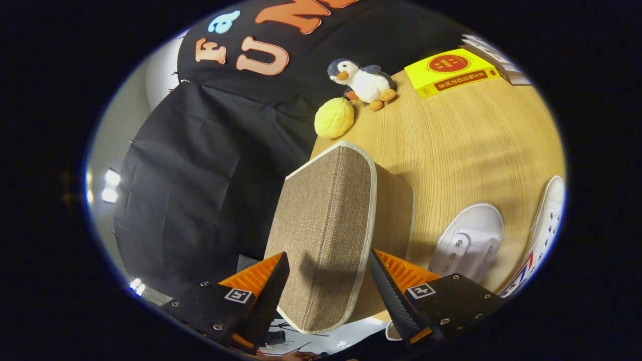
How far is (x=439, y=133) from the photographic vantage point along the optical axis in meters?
0.244

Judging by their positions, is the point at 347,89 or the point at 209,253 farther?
the point at 209,253

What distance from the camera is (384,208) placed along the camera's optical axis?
0.186m

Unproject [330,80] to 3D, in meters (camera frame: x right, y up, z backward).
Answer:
(0.022, 0.611, -0.662)

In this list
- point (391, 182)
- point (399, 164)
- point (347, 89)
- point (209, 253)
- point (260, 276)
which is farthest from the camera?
point (209, 253)

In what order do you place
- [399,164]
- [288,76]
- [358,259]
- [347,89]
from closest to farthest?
[358,259] < [399,164] < [347,89] < [288,76]

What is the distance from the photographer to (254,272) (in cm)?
10.0

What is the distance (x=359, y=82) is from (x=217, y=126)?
950 mm

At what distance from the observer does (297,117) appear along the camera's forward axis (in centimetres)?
101.3

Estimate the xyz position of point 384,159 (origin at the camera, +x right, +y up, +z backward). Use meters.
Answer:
(0.132, 0.074, -0.355)

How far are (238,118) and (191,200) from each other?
2.264ft

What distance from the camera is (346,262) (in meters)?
0.133

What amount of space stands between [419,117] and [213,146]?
1.088 m

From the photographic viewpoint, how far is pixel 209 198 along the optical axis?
0.842 m

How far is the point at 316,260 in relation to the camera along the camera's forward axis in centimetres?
13.6

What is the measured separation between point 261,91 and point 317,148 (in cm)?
64.7

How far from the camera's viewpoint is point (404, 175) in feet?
0.953

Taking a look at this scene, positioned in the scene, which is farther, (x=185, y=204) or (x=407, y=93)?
(x=185, y=204)

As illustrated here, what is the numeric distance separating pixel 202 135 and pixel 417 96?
1.159 m

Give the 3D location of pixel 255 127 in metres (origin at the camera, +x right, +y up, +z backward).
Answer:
(-0.468, 0.451, -0.947)

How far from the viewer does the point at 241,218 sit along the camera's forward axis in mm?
935

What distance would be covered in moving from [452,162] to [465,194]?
0.219 ft

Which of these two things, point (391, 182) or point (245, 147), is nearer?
point (391, 182)
